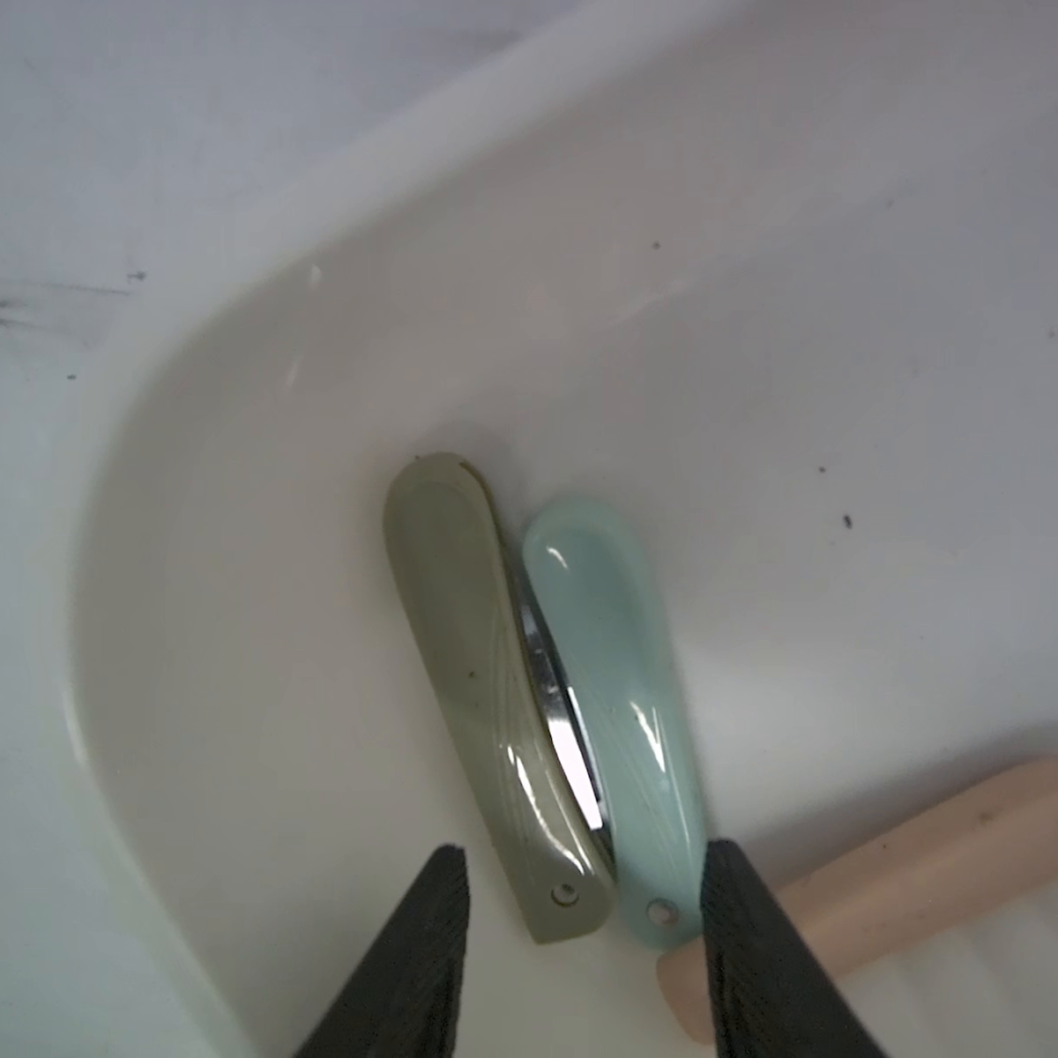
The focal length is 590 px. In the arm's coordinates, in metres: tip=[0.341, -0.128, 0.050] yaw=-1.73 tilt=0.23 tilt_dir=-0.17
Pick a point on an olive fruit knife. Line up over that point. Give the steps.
Olive fruit knife: pixel (474, 659)
Where the gripper would land: (557, 780)
Error right in the picture ≈ -0.015 m
Error up in the picture ≈ 0.024 m
Picture right, in the arm's axes = (cos(yaw), sin(yaw)) = (cos(-1.73), sin(-1.73)) = (-0.159, -0.987)
Picture up, in the arm's axes = (-sin(yaw), cos(yaw)) = (0.987, -0.159)
Move = error right · picture right + error up · picture up = -0.015 · (-0.159, -0.987) + 0.024 · (0.987, -0.159) = (0.026, 0.011) m
Target = tip + move = (0.341, -0.128) + (0.026, 0.011) = (0.367, -0.117) m
Distance to move = √(0.026² + 0.011²) = 0.028 m
Already lined up (within 0.02 m)? 0.028 ≥ 0.02, so no
